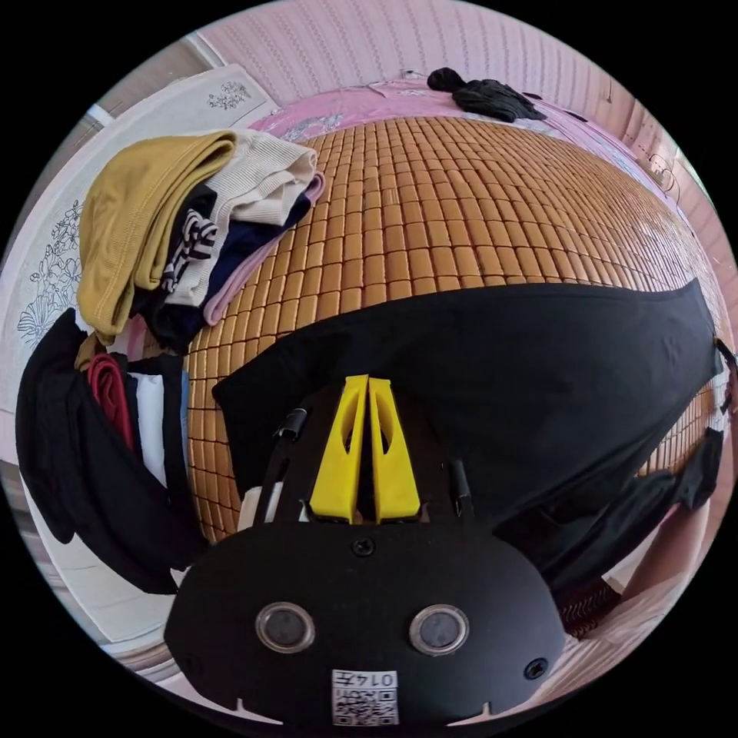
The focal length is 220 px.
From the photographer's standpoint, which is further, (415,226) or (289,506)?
(415,226)

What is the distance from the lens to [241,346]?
23.3 centimetres

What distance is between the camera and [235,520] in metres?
0.199

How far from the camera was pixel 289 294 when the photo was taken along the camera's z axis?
0.230 metres

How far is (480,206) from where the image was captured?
0.199 metres

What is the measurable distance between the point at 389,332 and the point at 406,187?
0.222 m

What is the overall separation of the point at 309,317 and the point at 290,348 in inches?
1.52

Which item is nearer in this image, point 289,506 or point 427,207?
point 289,506

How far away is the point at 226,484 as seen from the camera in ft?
0.685

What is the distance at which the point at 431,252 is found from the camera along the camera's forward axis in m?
0.202

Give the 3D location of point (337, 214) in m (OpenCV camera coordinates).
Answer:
(-0.046, -0.216, 0.240)

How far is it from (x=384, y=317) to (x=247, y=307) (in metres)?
0.181

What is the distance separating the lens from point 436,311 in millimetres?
188

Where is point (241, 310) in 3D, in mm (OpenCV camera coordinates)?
(-171, -87, 245)

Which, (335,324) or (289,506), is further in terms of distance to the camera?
(335,324)

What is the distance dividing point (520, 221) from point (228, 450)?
44.8 centimetres

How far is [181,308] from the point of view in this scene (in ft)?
0.649

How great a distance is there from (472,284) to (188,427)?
393mm

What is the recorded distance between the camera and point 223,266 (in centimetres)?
20.3

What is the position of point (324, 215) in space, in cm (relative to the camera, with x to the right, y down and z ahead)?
(-6.5, -22.0, 24.5)

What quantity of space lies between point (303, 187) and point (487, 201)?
0.756 feet
